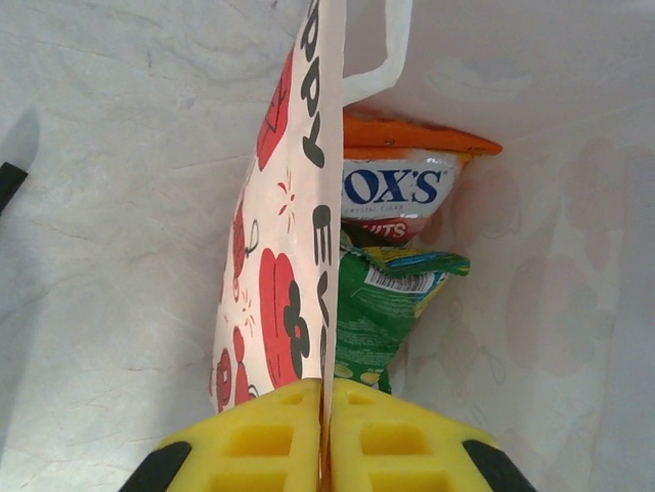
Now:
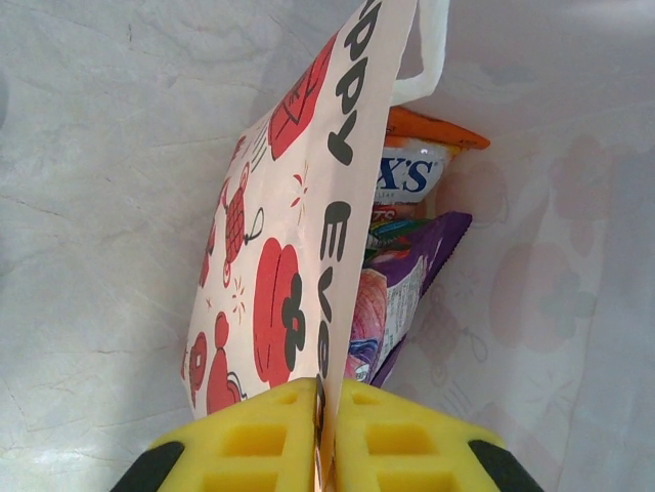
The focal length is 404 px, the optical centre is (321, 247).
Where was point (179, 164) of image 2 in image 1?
[200, 184]
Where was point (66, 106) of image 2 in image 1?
[91, 135]
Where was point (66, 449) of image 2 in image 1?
[102, 460]
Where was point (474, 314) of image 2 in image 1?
[493, 334]
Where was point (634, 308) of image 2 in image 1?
out of view
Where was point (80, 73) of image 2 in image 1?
[103, 102]
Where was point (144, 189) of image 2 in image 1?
[167, 210]
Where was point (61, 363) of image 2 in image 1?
[96, 379]
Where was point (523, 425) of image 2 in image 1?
[544, 454]
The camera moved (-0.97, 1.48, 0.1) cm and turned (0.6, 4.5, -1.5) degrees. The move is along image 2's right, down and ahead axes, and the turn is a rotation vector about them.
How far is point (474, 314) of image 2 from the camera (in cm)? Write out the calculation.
In image 1: (493, 334)
Lens distortion: small
With the camera's turn undone = (493, 334) rotated by (-0.6, -4.5, 1.5) degrees = (455, 340)
Disparity in y = 340 - 314 = 26 px
Pixels from centre = 340 - 247 = 93 px
Depth = (focal length · move down - pixels from centre · move ahead) / disparity = (404 · 1.48 - 93 · 0.1) / 26 = (597.92 - 9.3) / 26 = 588.62 / 26 = 22.6 cm
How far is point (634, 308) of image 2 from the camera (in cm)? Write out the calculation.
In image 1: out of view, so can't triangulate
Estimated depth ≈ 15.2 cm
